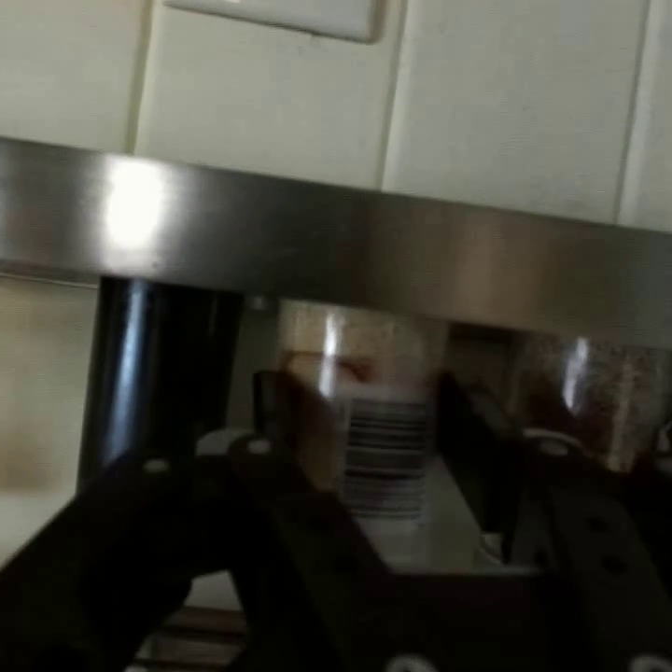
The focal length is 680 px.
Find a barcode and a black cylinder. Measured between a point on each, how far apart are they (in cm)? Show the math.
Barcode: pixel (383, 483), depth ≈ 16.0 cm
Black cylinder: pixel (167, 325), depth ≈ 17.6 cm
Offset across the image ≈ 6.4 cm
Depth offset = 17.6 − 16.0 = 1.6 cm
Total distance = √(offset across the image² + depth offset²) = √(6.4² + 1.6²) = 6.6 cm
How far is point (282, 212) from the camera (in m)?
0.141
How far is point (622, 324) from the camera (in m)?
0.148
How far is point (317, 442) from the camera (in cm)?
16.2
